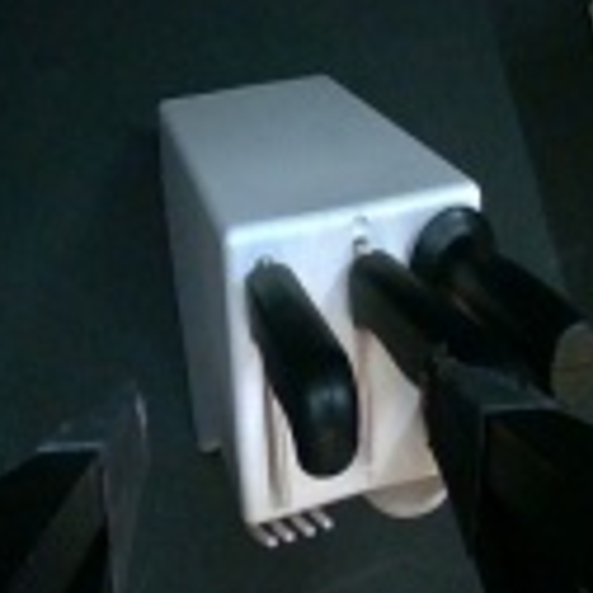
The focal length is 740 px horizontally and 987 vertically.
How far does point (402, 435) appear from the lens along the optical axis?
19.6 centimetres

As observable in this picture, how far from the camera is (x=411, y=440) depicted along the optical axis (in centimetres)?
19.7

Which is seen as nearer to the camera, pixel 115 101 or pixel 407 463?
pixel 407 463

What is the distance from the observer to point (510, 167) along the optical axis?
33.5cm

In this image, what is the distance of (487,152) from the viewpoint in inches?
13.13

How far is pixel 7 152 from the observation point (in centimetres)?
29.5

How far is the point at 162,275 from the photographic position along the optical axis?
299 millimetres

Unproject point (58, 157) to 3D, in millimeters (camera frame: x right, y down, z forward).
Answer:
(-97, -43, 298)

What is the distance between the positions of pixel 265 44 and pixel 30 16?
0.10 m

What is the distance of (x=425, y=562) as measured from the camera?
1.000 ft

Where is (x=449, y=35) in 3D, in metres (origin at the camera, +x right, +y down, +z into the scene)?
(0.069, -0.089, 0.338)

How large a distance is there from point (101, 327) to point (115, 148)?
56 mm

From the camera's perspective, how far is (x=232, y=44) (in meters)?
0.32

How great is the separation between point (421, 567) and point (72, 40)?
0.22 meters

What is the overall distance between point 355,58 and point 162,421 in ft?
0.48

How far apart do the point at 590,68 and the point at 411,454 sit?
216 millimetres

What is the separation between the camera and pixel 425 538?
12.05 inches

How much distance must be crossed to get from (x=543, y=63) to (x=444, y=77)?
0.05 m

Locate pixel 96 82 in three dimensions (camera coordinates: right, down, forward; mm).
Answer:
(-84, -67, 305)

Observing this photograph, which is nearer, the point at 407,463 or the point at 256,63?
the point at 407,463
